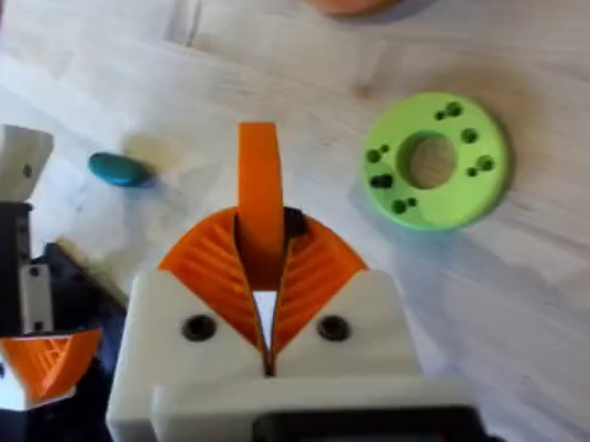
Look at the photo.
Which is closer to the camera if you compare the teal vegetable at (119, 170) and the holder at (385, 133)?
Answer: the holder
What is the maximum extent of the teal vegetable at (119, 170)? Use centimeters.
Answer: approximately 7.2 cm
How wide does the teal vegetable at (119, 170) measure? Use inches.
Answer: approximately 1.3 in
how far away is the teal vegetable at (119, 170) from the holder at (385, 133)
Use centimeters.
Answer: approximately 27.7 cm
